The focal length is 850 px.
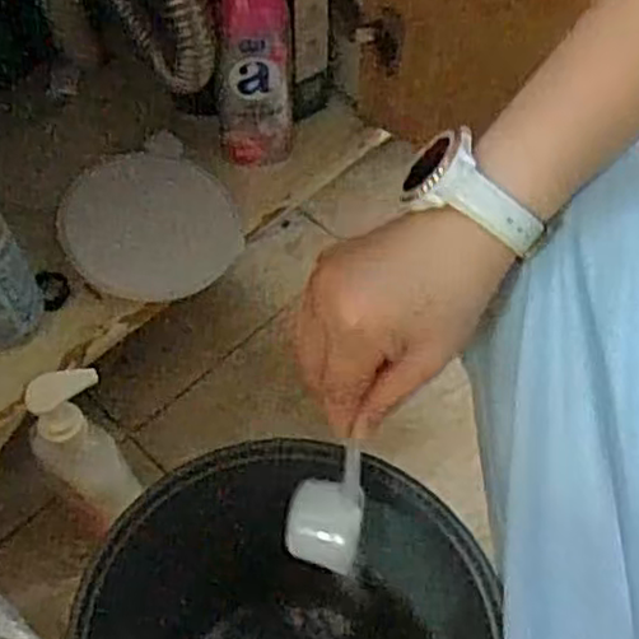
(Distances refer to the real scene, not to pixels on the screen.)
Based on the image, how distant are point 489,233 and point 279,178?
0.41 meters

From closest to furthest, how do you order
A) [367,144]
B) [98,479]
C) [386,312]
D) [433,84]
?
[386,312]
[98,479]
[433,84]
[367,144]

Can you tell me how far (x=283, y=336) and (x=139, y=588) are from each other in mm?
279

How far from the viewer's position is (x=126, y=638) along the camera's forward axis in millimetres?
640

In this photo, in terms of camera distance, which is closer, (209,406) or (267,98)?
(267,98)

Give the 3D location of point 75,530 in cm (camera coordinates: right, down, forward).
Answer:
(-21.3, 18.4, 71.7)

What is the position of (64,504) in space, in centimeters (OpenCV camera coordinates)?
(-22.3, 16.2, 71.8)

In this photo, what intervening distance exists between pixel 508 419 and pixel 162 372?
1.447 ft

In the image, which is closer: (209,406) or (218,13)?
(218,13)

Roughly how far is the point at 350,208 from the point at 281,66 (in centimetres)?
24.9

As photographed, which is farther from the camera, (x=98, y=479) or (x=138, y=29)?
(x=138, y=29)

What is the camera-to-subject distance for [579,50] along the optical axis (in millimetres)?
361

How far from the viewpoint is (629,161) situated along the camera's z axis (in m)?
0.39

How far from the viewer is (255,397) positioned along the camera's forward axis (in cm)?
79.3

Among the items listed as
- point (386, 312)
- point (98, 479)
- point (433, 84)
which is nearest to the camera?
point (386, 312)

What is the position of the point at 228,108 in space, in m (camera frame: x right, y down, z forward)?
(-0.076, -0.173, 0.698)

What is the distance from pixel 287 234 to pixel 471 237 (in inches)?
20.15

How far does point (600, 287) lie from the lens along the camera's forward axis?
397 millimetres

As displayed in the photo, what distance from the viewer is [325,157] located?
0.76 meters

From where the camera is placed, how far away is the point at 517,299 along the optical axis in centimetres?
40.6

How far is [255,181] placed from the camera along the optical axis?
754mm

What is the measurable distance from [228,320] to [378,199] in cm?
22.0

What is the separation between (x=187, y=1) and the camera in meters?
0.60
